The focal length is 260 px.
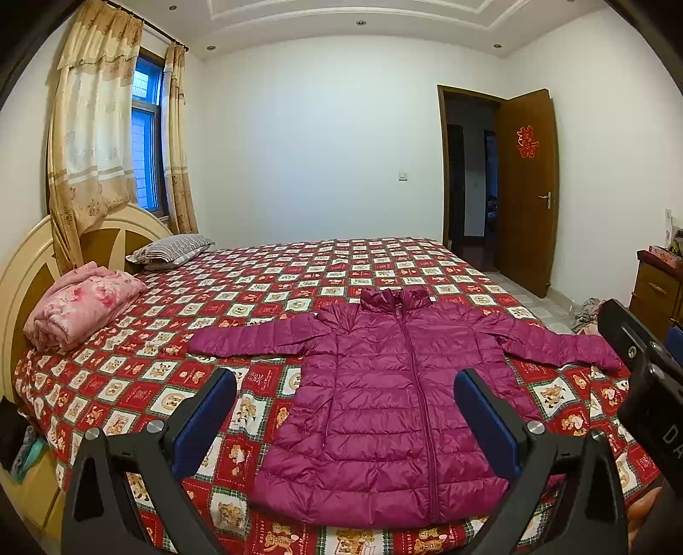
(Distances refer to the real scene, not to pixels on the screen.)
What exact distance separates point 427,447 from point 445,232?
2.60 meters

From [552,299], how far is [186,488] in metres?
2.79

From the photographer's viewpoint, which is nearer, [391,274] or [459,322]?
[459,322]

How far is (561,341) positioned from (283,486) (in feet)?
2.19

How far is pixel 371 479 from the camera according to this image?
0.28m

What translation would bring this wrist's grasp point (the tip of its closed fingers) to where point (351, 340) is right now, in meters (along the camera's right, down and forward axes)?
(0.017, 0.070, 0.445)

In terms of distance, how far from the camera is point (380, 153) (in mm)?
2262

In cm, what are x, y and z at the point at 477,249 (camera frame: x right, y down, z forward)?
(207.0, -68.4, 367.1)

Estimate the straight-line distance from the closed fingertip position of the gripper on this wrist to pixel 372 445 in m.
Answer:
0.28

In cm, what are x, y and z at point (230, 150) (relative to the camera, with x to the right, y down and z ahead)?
(-112.1, -141.0, 214.4)

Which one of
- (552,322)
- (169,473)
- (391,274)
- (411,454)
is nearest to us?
(169,473)

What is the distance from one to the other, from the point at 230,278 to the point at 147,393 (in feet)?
2.45

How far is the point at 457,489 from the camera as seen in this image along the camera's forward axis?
9.72 inches

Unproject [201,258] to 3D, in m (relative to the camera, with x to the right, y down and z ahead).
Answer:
(-0.949, -0.233, 1.551)

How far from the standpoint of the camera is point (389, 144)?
2.23m

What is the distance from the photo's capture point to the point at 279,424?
381 mm

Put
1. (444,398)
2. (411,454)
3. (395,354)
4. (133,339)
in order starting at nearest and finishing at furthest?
(411,454), (444,398), (395,354), (133,339)

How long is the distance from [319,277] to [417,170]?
6.306 feet

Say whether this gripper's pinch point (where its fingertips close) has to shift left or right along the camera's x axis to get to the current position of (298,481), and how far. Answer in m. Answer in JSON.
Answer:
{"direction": "left", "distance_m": 0.061}

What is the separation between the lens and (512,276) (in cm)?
251.6

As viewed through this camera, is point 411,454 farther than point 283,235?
No

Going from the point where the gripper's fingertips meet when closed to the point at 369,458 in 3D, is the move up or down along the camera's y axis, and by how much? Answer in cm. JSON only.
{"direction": "down", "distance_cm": 19.5}

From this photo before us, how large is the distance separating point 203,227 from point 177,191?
0.65 metres

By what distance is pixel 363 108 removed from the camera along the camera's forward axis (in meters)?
2.08

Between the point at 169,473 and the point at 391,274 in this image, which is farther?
the point at 391,274

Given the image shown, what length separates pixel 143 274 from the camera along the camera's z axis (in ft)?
4.33

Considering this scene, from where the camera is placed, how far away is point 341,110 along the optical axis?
2079 mm
